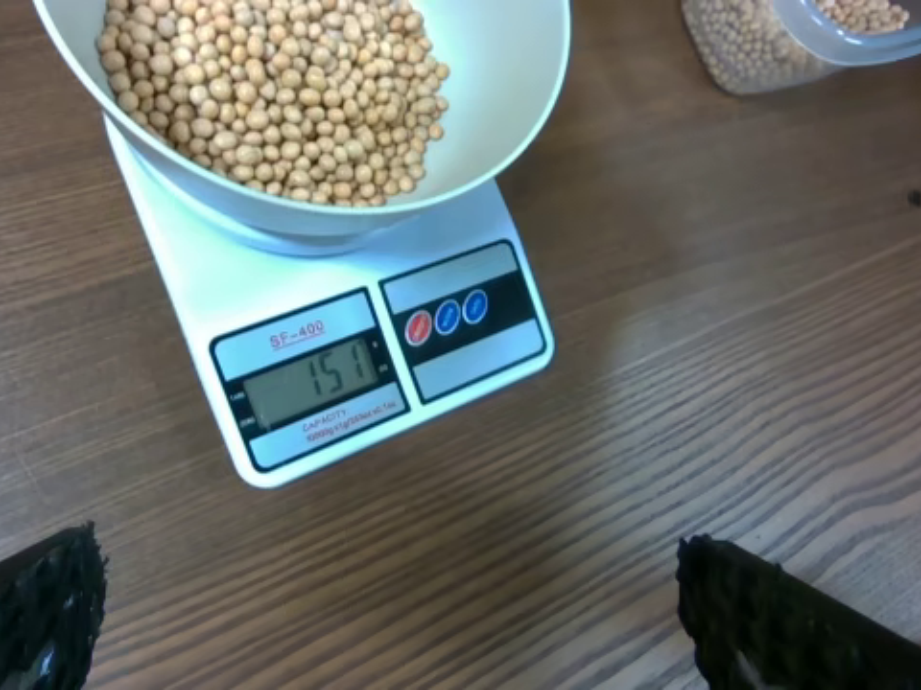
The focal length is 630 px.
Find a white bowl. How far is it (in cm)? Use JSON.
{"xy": [501, 39], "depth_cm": 23.9}
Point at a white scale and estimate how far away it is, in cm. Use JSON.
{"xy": [352, 342], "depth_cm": 25.7}
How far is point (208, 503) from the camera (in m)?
0.246
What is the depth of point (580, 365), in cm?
30.9
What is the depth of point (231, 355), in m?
0.239
